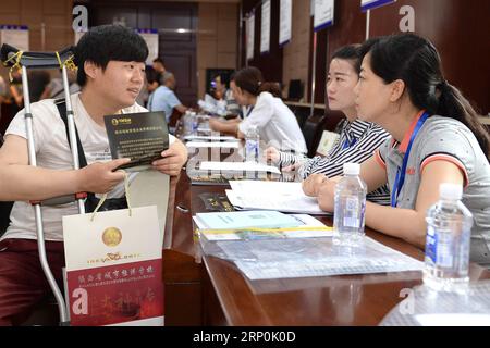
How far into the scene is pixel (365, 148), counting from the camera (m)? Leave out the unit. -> 2.50
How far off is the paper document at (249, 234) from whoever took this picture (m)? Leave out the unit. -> 1.76
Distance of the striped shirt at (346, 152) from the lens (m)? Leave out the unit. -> 2.56
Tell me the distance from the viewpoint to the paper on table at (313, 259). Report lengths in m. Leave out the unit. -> 1.63
